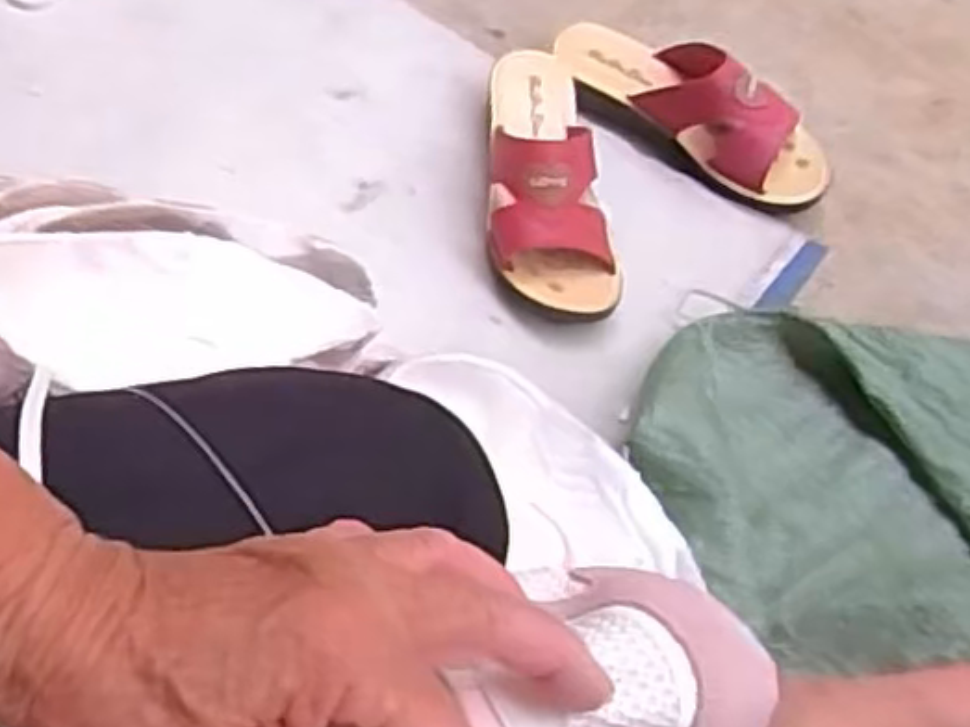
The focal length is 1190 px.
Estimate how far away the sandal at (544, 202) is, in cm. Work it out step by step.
Endpoints: (510, 52), (564, 320)
Physical span ≈ 19.9 cm
Apparent span = sqrt((564 - 510)^2 + (320 - 52)^2) = 273 px
Distance from the camera = focal length * physical span / apparent span = 1190 * 19.9 / 273 = 86.7 cm
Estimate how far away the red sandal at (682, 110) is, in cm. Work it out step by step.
Endpoints: (573, 25), (818, 199)
Physical span ≈ 23.1 cm
Apparent span = sqrt((818 - 573)^2 + (199 - 25)^2) = 301 px
Distance from the camera = focal length * physical span / apparent span = 1190 * 23.1 / 301 = 91.3 cm
